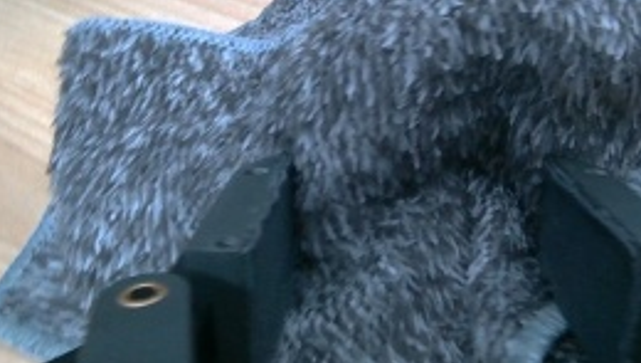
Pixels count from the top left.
What's the spatial distance between the spot at (590, 33) and the spot at (45, 225)?
A: 7.0 centimeters B: 4.0 centimeters C: 21.1 centimeters D: 12.1 centimeters

D

Find the depth of the spot at (578, 139).
A: 4.7 centimeters B: 8.6 centimeters C: 16.0 centimeters

B

Depth of the spot at (45, 18) from the viewer?
A: 32.1 centimeters B: 18.5 centimeters

B

how far apart the spot at (568, 3) and the spot at (578, 139)
A: 4.0 centimeters B: 7.1 centimeters C: 12.7 centimeters D: 2.3 centimeters

D

Which one's further back, the spot at (590, 33) or the spot at (45, 225)?
A: the spot at (590, 33) B: the spot at (45, 225)

B

The spot at (245, 297) to the spot at (297, 297), how far?
A: 2.8 centimeters B: 5.9 centimeters

A

Tell me the distance between the camera and the spot at (568, 3).
A: 7.8 centimeters B: 3.6 centimeters

A

